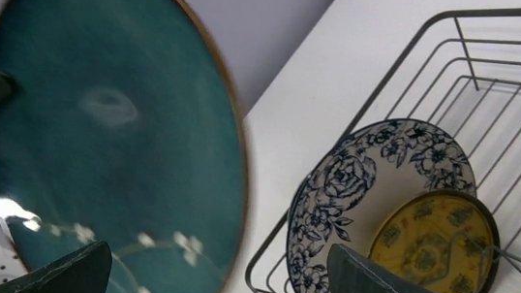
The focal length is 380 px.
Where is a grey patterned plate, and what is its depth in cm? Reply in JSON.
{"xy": [394, 160], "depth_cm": 35.8}
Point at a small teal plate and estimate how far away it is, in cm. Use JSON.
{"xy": [117, 146], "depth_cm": 21.6}
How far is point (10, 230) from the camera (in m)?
0.270
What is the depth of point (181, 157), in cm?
19.3
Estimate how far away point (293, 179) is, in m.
0.652
